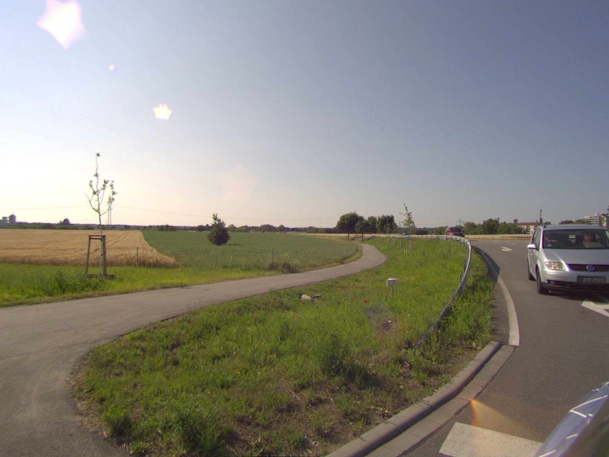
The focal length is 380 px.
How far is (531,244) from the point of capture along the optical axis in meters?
10.2

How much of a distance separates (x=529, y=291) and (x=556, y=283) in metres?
0.73

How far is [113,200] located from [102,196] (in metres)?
0.49

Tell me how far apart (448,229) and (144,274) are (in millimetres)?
34539

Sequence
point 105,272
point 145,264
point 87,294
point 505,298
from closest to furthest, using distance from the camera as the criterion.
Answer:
point 505,298 < point 87,294 < point 105,272 < point 145,264

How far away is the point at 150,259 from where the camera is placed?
2108 cm

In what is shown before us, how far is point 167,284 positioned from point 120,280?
312 cm

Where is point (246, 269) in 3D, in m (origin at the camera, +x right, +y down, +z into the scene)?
(-3.22, 2.14, 20.45)

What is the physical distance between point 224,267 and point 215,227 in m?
59.0

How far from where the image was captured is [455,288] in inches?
354

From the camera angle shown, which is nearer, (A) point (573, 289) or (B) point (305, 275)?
(A) point (573, 289)

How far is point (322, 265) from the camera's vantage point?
27646mm

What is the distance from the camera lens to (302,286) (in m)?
13.4

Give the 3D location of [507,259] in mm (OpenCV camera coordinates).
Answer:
(9240, 1386, 18048)

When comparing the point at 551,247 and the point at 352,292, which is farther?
the point at 352,292

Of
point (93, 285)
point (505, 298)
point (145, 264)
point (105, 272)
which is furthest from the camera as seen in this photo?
point (145, 264)

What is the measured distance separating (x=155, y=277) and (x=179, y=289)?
4.93 meters

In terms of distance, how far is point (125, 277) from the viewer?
603 inches

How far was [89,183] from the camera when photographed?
14.9 meters

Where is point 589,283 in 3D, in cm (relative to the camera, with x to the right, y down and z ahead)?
(595, 110, 840)

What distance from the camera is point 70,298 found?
9871mm

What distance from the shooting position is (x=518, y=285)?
10.5 meters

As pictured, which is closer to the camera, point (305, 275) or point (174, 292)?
point (174, 292)
